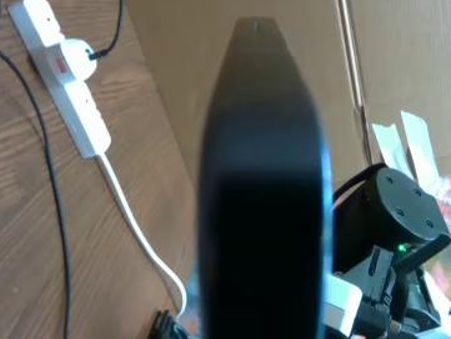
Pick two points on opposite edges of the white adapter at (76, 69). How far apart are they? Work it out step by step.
Real size: about 6.7 cm
Edges: (46, 85), (94, 60)
Size in the image = sqrt((94 - 46)^2 + (85 - 60)^2) = 54 px
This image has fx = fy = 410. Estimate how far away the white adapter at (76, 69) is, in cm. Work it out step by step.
Distance = focal length * real size / size in the image = 410 * 6.7 / 54 = 50.9 cm
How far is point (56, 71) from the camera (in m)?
0.49
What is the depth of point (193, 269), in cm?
88.1
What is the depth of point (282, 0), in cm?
81.3
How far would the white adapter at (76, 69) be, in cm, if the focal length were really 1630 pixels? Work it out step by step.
Distance = focal length * real size / size in the image = 1630 * 6.7 / 54 = 202.2 cm
